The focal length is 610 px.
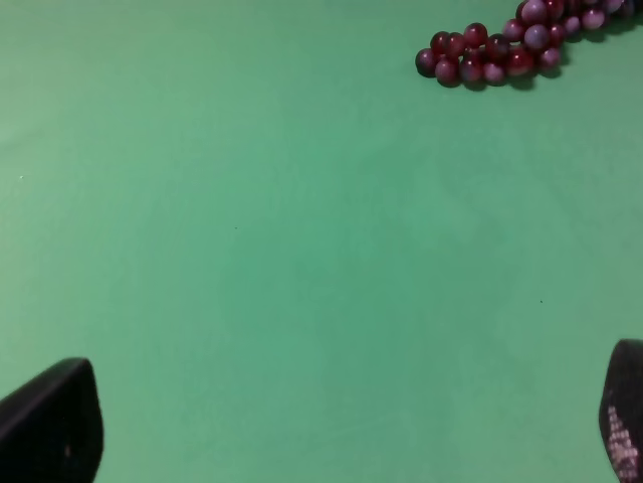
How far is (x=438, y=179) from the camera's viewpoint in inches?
17.24

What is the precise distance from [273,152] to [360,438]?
21.2 cm

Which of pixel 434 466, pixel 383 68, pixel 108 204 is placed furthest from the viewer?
pixel 383 68

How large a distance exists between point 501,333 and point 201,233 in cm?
20.3

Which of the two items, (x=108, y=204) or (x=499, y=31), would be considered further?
(x=499, y=31)

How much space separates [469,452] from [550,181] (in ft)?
0.676

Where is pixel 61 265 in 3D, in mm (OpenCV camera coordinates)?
(-169, 12, 391)

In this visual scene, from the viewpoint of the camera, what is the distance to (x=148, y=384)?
352 millimetres

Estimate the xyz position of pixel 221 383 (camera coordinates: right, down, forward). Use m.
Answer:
(-0.061, 0.080, 0.353)

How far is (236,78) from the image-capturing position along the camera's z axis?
19.04 inches

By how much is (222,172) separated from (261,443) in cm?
19.2

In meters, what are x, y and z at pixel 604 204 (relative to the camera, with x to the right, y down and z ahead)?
(0.194, -0.029, 0.430)

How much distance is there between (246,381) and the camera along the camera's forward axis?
1.162ft

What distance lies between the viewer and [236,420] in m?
0.342

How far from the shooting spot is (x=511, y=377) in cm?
36.1

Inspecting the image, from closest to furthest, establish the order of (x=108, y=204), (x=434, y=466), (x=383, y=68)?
1. (x=434, y=466)
2. (x=108, y=204)
3. (x=383, y=68)

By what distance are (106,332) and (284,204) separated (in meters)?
0.141

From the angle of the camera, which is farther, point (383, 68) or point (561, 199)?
point (383, 68)

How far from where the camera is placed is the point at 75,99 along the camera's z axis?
0.466m

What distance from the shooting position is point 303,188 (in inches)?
16.91

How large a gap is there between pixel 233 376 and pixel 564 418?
0.624ft

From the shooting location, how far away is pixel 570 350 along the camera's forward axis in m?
0.371

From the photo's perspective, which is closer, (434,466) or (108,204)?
(434,466)
